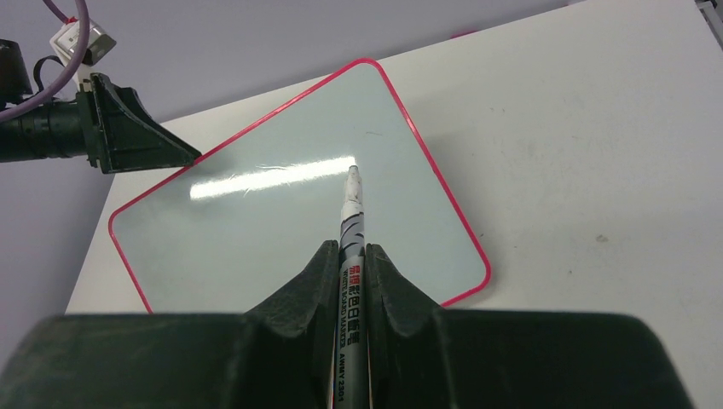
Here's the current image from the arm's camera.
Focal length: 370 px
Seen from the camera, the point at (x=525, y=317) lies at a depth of 0.033 metres.
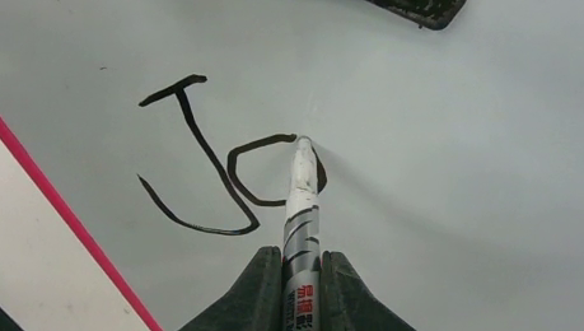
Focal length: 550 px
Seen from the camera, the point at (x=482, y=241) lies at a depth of 0.215 metres.
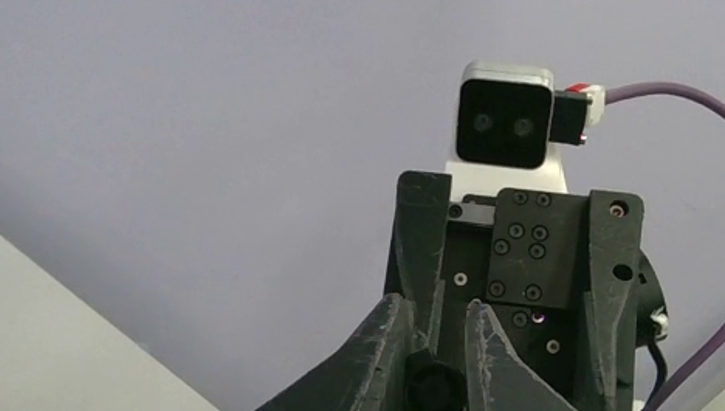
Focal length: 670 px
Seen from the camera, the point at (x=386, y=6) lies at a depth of 0.691 metres.
